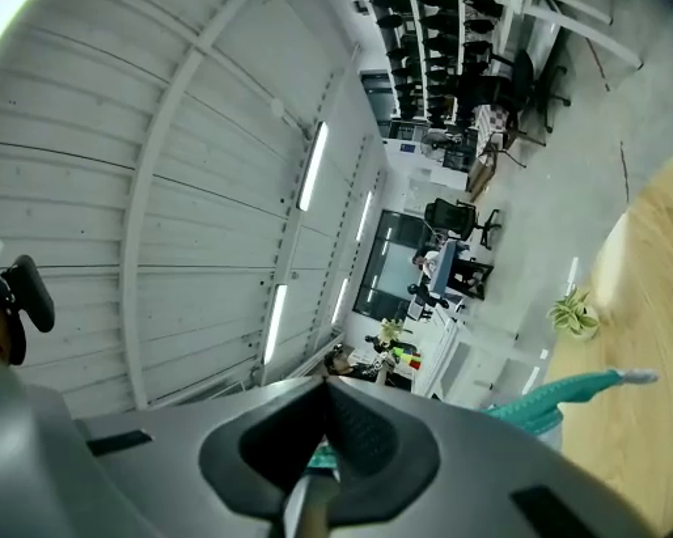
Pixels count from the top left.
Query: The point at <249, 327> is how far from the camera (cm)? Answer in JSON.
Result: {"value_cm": 267.1}
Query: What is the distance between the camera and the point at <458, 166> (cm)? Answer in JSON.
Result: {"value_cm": 454.6}
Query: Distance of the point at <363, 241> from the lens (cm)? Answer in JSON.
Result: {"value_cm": 497.2}
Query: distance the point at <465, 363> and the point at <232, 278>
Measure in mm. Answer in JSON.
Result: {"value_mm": 2372}
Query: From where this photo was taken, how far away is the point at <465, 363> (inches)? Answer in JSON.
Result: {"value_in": 39.6}
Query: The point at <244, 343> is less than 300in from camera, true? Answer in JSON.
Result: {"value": true}
